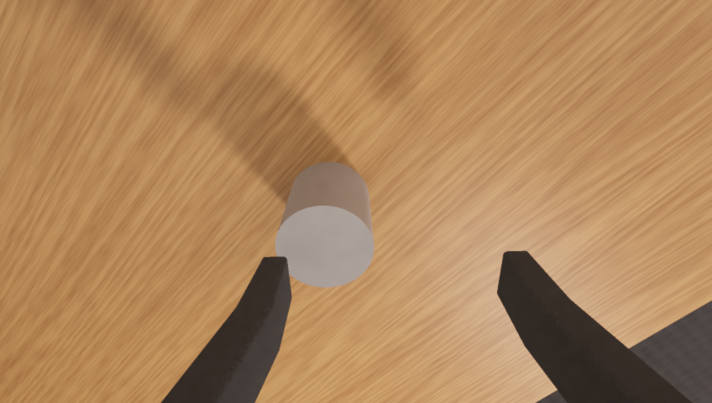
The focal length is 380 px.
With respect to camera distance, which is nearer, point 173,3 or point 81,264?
point 173,3

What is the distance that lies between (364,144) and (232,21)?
63 millimetres

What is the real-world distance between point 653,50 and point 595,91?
22 millimetres

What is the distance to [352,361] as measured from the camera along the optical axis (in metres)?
0.21

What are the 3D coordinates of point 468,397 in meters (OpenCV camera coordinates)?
(0.067, 0.116, 0.223)

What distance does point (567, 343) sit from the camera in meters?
0.09

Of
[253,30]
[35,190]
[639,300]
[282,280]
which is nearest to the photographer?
[282,280]

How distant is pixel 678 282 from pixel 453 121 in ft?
0.47

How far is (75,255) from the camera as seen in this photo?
17.2 cm

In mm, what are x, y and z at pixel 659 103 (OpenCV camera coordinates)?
(115, -37, 144)

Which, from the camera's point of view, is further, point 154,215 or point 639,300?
point 639,300

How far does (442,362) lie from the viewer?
209mm

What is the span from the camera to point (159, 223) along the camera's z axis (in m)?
0.17

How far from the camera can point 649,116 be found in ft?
0.48

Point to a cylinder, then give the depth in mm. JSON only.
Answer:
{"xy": [327, 226], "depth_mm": 124}

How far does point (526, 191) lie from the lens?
16.0 centimetres

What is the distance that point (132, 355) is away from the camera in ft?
0.67

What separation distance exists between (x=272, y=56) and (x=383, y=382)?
18.1 cm
